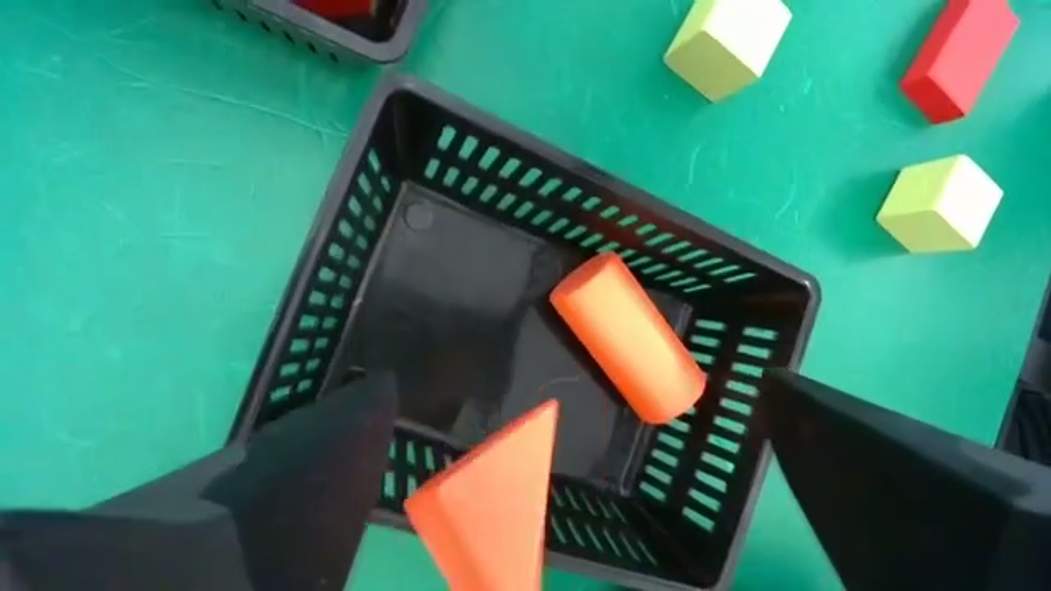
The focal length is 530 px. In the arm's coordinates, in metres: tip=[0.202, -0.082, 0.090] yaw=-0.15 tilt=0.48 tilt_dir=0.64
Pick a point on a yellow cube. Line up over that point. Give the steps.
Yellow cube: at (943, 199)
Where the gripper would land: (461, 345)
Offset right in the picture ≈ 0.213 m
Offset up in the picture ≈ 0.063 m
Picture right, in the arm's axes = (cos(yaw), sin(yaw)) = (cos(-0.15), sin(-0.15)) = (0.989, -0.149)
Picture up, in the arm's axes = (-sin(yaw), cos(yaw)) = (0.149, 0.989)
Move = offset right × picture right + offset up × picture up = 0.213 × (0.989, -0.149) + 0.063 × (0.149, 0.989) = (0.220, 0.031) m
Goal = tip + move = (0.202, -0.082) + (0.220, 0.031) = (0.422, -0.051) m
Distance to move = √(0.220² + 0.031²) = 0.222 m
Lined up before moving (within 0.02 m)? 0.222 ≥ 0.02, so no
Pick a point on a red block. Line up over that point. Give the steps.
Red block: at (964, 46)
Where the gripper would land: (461, 345)
Offset right in the picture ≈ 0.247 m
Offset up in the picture ≈ 0.143 m
Picture right, in the arm's axes = (cos(yaw), sin(yaw)) = (cos(-0.15), sin(-0.15)) = (0.989, -0.149)
Picture up, in the arm's axes = (-sin(yaw), cos(yaw)) = (0.149, 0.989)
Move = offset right × picture right + offset up × picture up = 0.247 × (0.989, -0.149) + 0.143 × (0.149, 0.989) = (0.266, 0.105) m
Goal = tip + move = (0.202, -0.082) + (0.266, 0.105) = (0.468, 0.023) m
Distance to move = √(0.266² + 0.105²) = 0.286 m
Lined up before moving (within 0.02 m)? 0.286 ≥ 0.02, so no
